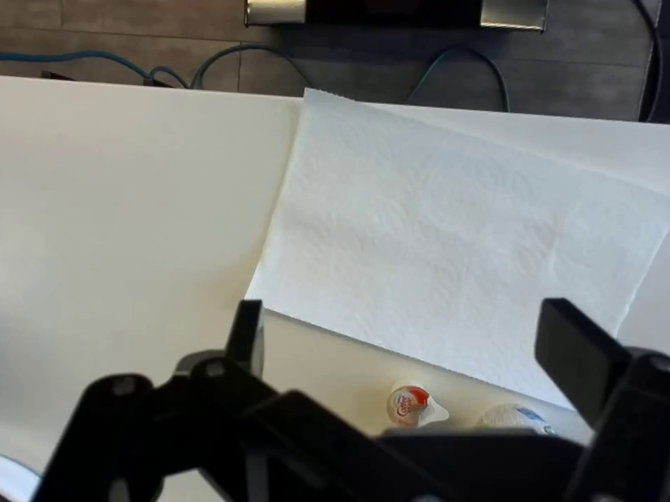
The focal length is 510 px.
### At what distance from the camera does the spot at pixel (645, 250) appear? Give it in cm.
39 centimetres

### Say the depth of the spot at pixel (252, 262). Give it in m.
0.41 metres

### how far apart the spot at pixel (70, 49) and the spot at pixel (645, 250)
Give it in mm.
1303 millimetres

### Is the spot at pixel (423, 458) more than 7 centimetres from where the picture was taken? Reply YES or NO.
YES

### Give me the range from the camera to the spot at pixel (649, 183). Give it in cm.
38 centimetres

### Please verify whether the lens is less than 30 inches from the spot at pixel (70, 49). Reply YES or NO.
NO

